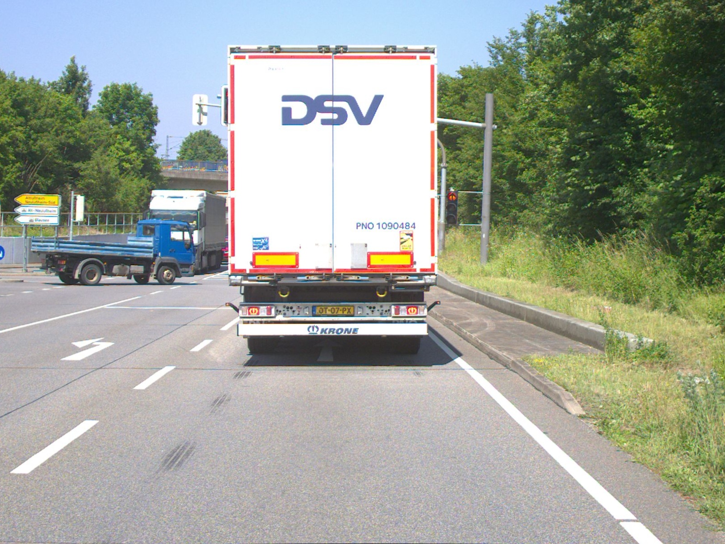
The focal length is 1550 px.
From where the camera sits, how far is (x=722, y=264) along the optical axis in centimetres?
2537

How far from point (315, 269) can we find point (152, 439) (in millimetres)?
6966

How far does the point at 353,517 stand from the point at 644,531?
5.20 ft

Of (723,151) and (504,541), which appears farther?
(723,151)

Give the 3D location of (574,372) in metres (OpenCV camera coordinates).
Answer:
(2.31, 1.09, 16.93)

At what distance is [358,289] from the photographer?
22251mm

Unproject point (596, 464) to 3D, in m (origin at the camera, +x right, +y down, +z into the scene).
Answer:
(1.60, 1.31, 10.65)

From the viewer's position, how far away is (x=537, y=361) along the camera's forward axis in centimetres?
1851

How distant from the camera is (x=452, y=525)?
840 centimetres

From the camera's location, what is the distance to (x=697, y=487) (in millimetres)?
9616

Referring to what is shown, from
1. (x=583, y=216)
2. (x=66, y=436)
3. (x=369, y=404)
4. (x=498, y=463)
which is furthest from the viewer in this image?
(x=583, y=216)

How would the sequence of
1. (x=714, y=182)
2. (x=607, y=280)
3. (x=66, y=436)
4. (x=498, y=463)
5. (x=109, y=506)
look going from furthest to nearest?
1. (x=607, y=280)
2. (x=714, y=182)
3. (x=66, y=436)
4. (x=498, y=463)
5. (x=109, y=506)

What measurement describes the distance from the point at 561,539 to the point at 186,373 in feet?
35.2

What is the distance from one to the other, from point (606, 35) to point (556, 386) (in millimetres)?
20864

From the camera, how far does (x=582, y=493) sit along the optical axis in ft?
31.0

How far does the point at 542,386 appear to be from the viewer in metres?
16.7

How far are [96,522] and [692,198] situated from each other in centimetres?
2171

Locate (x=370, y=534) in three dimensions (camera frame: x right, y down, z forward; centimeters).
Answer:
(4, 137, 816)

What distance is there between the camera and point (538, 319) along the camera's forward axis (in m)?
29.4

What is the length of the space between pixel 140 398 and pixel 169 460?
4.24 metres

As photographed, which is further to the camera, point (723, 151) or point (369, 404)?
point (723, 151)

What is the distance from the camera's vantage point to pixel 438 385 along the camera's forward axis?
16841 millimetres

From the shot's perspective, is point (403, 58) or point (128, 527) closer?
point (128, 527)
